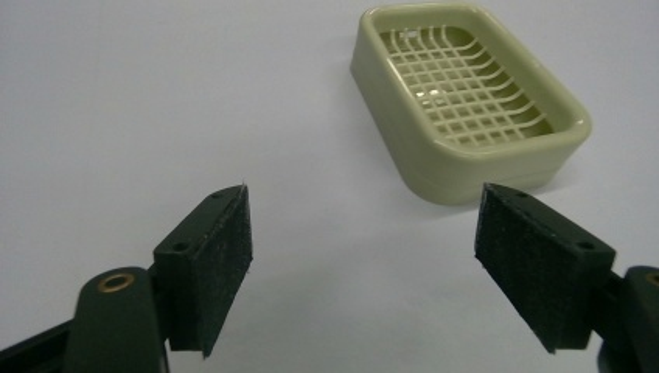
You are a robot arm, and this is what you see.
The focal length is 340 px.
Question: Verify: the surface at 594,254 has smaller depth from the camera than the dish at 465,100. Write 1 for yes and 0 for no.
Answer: 1

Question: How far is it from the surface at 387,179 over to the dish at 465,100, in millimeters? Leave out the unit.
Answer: 66

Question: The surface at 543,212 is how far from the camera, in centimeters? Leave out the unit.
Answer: 8.1

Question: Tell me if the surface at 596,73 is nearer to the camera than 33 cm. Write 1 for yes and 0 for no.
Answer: 1

